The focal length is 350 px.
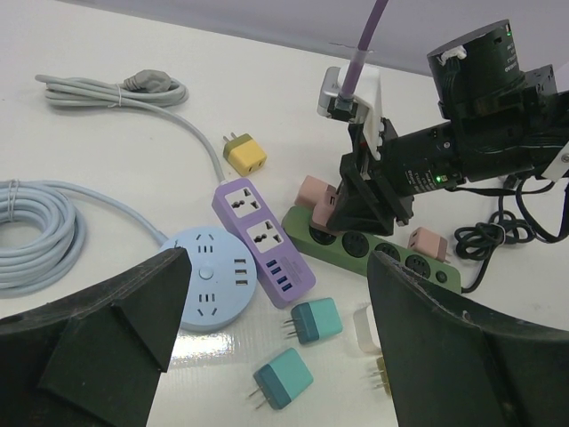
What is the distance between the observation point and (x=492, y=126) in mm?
268

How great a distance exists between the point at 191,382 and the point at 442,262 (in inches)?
13.48

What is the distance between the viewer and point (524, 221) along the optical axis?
562mm

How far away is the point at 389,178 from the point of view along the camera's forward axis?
1.038ft

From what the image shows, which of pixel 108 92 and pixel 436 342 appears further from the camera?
pixel 108 92

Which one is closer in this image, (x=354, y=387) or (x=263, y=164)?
(x=354, y=387)

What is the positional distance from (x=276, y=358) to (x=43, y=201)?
279 millimetres

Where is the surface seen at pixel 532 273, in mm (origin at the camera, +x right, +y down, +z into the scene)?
(387, 90, 547)

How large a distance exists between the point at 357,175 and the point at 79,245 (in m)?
0.286

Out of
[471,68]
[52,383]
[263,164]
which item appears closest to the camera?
[52,383]

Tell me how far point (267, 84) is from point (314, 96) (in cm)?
8.2

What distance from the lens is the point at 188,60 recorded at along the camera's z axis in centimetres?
54.3

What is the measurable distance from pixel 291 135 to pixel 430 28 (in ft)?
1.332

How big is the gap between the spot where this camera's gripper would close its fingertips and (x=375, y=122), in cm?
18.9

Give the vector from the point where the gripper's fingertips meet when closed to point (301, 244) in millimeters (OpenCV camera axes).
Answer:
(21, 17, 274)

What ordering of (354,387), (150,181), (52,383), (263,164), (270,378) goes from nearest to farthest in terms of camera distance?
(52,383) → (270,378) → (354,387) → (150,181) → (263,164)

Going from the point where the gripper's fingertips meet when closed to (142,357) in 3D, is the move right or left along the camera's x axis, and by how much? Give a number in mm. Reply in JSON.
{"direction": "left", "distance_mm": 39}

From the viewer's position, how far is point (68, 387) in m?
0.070

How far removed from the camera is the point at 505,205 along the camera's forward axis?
607mm

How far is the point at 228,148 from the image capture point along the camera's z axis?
0.454 metres

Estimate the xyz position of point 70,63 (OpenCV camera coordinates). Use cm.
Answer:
(-29.9, -21.1, 47.2)

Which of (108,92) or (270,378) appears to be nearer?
(270,378)

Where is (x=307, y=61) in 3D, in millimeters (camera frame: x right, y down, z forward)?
(34, -283, 632)

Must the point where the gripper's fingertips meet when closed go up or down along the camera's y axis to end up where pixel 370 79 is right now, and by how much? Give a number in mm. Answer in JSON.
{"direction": "up", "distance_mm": 128}

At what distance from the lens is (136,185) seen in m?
0.416

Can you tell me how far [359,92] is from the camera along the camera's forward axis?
27.3 centimetres

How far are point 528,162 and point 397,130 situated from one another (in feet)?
1.201
